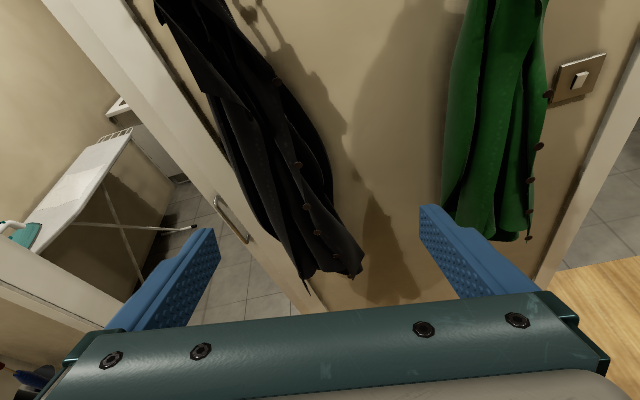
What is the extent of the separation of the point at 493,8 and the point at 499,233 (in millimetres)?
584

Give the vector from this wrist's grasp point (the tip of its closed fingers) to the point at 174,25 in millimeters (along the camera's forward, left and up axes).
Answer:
(231, 192, 250)

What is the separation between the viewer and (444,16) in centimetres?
53.6

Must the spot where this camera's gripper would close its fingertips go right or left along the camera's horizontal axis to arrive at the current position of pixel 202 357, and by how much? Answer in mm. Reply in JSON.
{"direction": "left", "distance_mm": 25}

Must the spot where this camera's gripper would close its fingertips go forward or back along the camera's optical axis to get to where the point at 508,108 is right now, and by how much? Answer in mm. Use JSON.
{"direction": "forward", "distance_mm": 356}

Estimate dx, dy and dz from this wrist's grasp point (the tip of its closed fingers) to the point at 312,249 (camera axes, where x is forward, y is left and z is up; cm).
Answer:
(56.2, 1.7, -10.3)

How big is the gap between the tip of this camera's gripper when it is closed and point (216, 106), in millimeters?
434

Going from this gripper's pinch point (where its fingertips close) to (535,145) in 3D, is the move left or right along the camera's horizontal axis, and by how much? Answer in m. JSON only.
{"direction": "right", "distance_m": 0.397}

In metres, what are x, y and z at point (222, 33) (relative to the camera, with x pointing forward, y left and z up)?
(0.458, 0.151, 0.257)

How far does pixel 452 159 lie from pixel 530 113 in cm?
15.0

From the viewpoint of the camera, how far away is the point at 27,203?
1.72 m

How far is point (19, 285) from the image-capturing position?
1051mm

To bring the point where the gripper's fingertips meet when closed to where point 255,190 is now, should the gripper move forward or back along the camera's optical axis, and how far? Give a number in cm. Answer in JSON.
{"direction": "forward", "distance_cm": 47.3}

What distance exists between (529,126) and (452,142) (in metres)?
0.13

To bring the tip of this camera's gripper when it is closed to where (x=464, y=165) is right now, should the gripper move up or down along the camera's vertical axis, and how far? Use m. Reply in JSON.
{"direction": "up", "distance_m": 0.088}

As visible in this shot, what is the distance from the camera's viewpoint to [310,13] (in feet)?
1.70

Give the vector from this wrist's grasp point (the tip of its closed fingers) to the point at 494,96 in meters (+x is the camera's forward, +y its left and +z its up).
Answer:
(0.348, -0.303, 0.196)

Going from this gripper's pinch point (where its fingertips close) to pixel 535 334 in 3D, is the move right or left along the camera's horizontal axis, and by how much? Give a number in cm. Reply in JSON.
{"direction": "right", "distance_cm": 4.6}

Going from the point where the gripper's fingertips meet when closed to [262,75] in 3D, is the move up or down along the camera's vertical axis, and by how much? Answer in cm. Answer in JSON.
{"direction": "up", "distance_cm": 23.1}

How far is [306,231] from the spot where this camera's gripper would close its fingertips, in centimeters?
52.6
